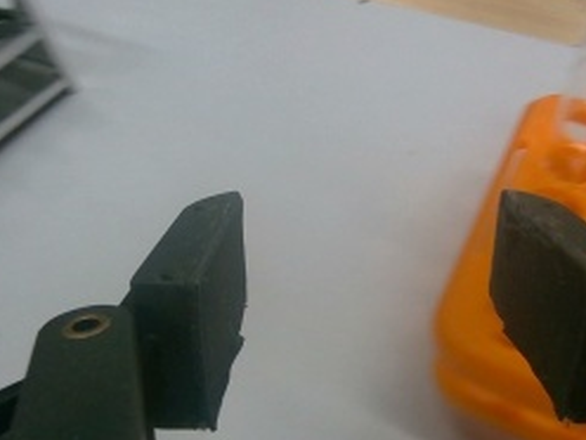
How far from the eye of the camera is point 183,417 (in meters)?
0.080

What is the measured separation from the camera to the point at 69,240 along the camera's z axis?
236 mm

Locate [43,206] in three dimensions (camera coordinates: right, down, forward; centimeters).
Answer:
(-11.7, -0.6, 25.0)

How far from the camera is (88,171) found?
263 millimetres

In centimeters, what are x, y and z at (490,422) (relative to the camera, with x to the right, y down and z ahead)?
(6.2, 6.4, 15.5)

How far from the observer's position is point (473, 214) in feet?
0.725

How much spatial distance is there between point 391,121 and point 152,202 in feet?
0.409

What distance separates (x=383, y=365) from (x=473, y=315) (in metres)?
0.052

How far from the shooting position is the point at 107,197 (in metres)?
0.250

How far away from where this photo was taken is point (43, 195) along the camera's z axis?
0.255 metres

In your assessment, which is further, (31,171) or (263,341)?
(31,171)

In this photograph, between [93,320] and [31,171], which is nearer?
[93,320]

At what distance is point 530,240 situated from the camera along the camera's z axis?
0.087m

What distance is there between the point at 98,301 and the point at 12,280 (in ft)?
0.137

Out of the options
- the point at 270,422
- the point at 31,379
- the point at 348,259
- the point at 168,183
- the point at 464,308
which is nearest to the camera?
the point at 31,379

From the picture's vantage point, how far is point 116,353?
6.8cm

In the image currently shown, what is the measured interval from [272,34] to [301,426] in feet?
0.786

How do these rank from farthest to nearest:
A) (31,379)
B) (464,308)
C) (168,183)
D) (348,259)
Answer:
(168,183) → (348,259) → (464,308) → (31,379)

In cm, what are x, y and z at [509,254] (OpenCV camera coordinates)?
(4.1, 0.7, 9.5)

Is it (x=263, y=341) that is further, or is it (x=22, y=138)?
(x=22, y=138)

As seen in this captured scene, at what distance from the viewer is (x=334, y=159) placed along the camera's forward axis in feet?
0.822

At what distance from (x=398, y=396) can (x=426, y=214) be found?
0.275ft

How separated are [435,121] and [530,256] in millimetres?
185
